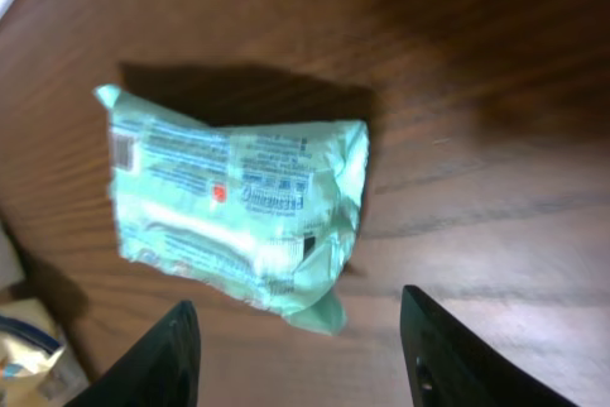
Query: Would a 10cm advance along the gripper axis leave the fingertips short of the level of the packet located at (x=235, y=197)? Reply YES or NO.
Result: NO.
Query: Which side should the gripper move toward to increase its distance from the small barcode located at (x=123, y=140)?
Result: right
Query: Pick the small barcode as your reference: is the packet to the left or to the right in the frame?
Result: right
Query: Does a forward move of 17cm leave the gripper's fingertips short of the small barcode? Reply YES or NO.
Result: NO.
